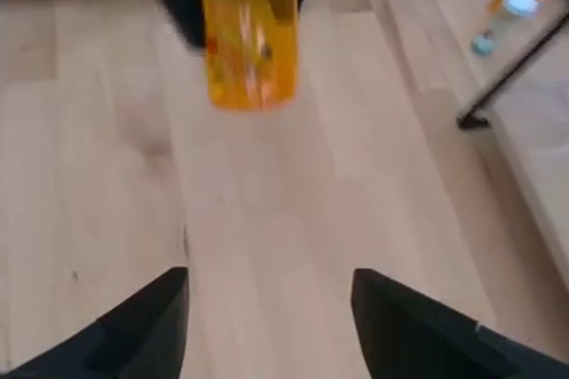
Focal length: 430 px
<question>Which would a tape measure from the camera show a bigger reading for, the white cap at column 520, row 4 or the yellowish bottle at column 248, row 5?</question>
<answer>the white cap</answer>
<question>To help a person at the camera spot the white cap at column 520, row 4, should I tell them it's right or left of the yellowish bottle at column 248, row 5?</question>
<answer>right</answer>
<question>If the arm picks up objects in order from the right of the image to the left, which does it grab first, the white cap at column 520, row 4 or the yellowish bottle at column 248, row 5?</question>
<answer>the white cap</answer>
